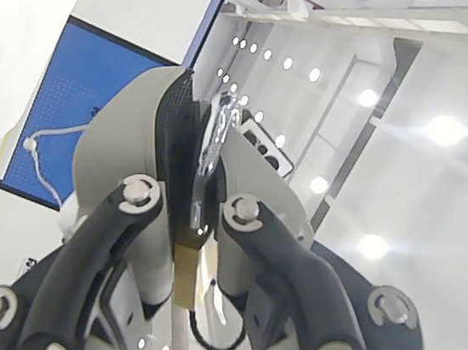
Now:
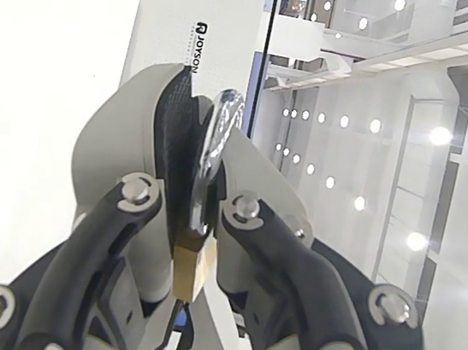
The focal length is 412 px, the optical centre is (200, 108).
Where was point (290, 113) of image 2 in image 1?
[239, 42]
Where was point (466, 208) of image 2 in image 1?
[370, 167]
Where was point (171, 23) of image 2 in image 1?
out of view
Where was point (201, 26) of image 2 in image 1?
out of view
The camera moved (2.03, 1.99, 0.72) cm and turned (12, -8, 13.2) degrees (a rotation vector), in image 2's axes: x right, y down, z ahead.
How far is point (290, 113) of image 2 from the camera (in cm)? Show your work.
In image 1: (239, 42)
Lens distortion: small
With the camera's turn undone = (239, 42) rotated by (-12, 8, -13.2) degrees = (291, 114)
Disparity in x = 291 - 290 = 1 px, too small to triangulate
Depth by eye: about 670.4 cm
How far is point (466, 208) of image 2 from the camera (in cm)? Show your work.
In image 1: (370, 167)
Lens distortion: too large to triangulate
Depth by eye: about 422.9 cm
